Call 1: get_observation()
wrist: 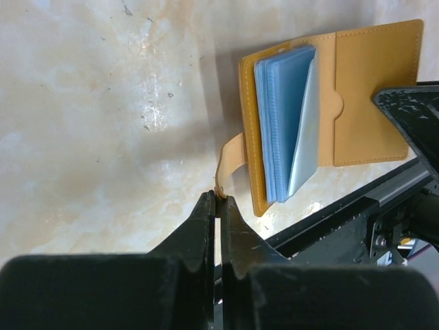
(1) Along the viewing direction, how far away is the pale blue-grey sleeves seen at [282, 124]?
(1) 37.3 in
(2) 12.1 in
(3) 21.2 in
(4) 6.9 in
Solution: (4)
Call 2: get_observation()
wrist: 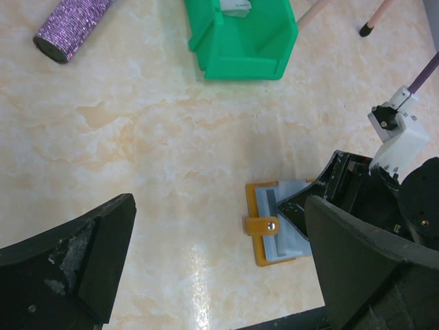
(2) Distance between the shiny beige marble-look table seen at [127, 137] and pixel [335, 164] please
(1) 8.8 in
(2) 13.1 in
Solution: (1)
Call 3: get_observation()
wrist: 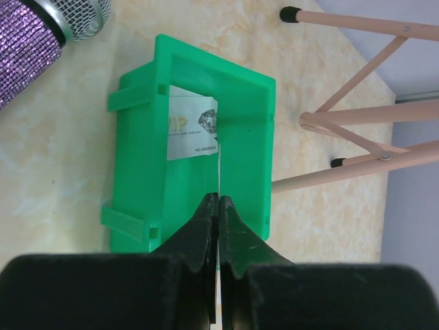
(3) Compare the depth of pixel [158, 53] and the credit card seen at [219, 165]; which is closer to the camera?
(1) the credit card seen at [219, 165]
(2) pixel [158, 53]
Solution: (2)
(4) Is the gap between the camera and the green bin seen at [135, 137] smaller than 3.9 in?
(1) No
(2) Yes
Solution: (1)
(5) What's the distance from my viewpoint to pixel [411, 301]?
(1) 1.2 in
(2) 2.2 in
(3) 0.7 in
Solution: (1)
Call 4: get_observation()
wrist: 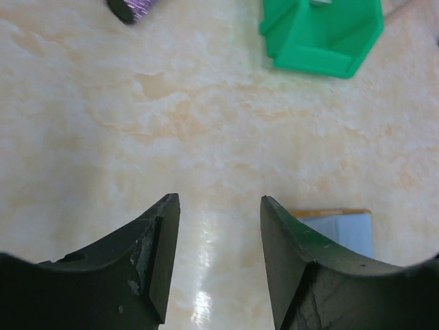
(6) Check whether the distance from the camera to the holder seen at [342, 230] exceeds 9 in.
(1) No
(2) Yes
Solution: (2)
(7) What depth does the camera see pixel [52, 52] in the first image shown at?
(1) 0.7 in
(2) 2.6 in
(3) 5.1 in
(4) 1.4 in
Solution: (3)
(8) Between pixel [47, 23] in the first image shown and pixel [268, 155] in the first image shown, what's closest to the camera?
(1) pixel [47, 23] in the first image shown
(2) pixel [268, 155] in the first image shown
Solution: (1)
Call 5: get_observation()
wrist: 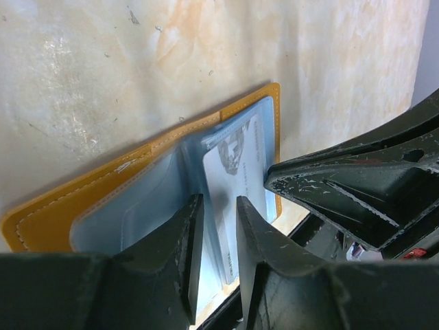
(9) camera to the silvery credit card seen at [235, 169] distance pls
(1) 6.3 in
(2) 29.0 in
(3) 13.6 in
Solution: (1)
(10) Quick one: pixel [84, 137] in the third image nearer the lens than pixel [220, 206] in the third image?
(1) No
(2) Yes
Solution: (1)
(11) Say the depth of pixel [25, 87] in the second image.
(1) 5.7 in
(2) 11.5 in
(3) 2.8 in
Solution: (2)
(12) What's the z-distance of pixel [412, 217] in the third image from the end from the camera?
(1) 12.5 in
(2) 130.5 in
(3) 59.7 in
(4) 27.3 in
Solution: (4)
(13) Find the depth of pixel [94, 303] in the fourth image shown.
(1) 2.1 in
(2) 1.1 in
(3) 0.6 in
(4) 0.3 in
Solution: (1)
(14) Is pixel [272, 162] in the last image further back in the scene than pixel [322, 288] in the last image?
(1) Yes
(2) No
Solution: (1)
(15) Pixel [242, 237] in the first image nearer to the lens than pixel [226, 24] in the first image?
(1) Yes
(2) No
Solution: (1)
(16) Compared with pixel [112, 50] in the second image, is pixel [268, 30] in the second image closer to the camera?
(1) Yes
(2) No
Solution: (2)
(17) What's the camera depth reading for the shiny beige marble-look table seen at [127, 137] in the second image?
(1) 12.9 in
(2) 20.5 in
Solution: (1)
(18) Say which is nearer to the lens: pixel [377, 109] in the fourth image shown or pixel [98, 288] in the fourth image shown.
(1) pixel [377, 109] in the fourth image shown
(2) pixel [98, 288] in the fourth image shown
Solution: (2)
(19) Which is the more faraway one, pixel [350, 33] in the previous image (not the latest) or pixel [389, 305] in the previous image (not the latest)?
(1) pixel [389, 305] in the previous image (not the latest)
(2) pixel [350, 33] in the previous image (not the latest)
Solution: (2)
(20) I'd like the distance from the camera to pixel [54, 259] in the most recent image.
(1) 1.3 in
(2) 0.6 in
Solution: (1)
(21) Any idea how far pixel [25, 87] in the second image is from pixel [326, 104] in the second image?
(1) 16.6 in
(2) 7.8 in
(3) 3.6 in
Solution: (1)
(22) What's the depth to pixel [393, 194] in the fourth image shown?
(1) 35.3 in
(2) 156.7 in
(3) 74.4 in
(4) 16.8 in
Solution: (4)
